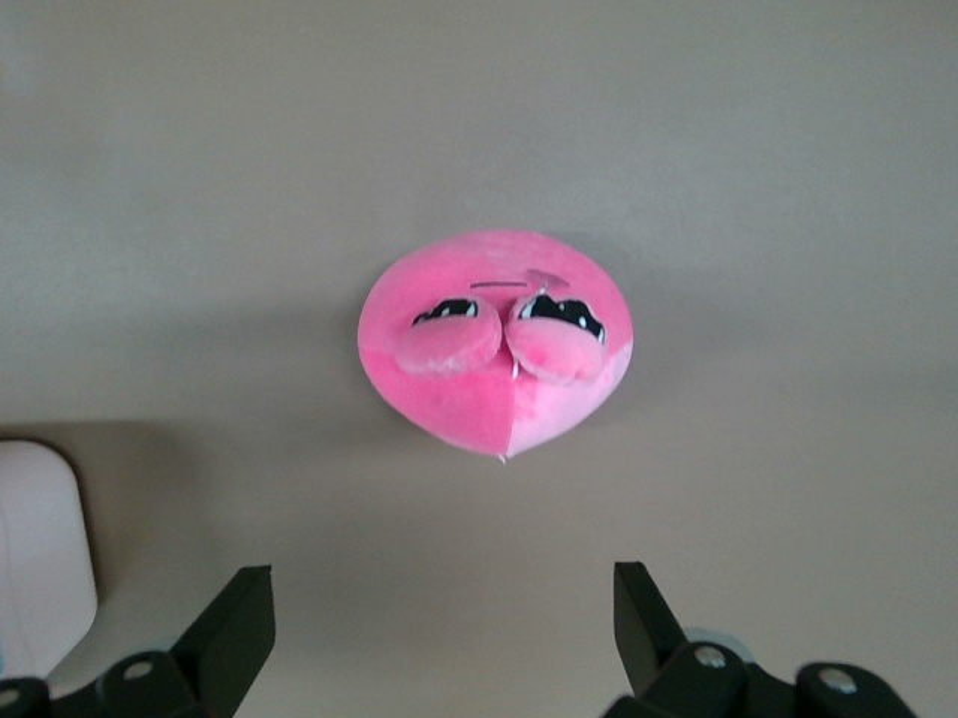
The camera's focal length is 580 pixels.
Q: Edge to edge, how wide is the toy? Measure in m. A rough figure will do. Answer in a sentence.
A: The width across the toy works out to 0.16m.
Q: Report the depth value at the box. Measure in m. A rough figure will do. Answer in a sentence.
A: In this image, the depth of the box is roughly 0.44m.
